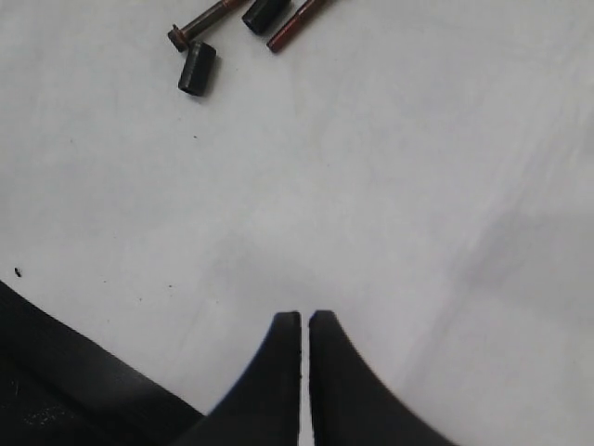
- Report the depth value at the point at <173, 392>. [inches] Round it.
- Approximately 12 in.
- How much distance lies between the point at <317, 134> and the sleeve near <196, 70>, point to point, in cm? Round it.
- About 10 cm apart.
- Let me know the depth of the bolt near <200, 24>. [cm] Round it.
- The depth is 33 cm.
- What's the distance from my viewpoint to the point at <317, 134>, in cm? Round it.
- Roughly 31 cm from the viewpoint.
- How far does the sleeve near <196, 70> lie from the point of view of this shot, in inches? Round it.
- I'd say 13 in.
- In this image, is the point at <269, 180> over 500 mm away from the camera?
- No
